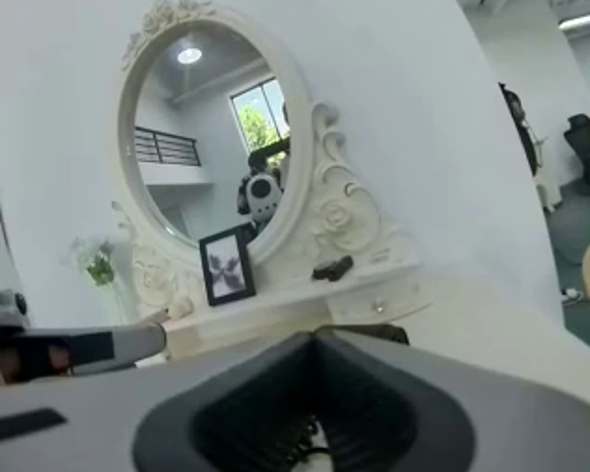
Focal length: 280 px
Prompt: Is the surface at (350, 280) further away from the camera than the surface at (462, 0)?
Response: No.

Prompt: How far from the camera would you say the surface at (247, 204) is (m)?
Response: Maybe 0.629 metres.

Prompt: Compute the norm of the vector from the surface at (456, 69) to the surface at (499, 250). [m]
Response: Roughly 0.396 metres.

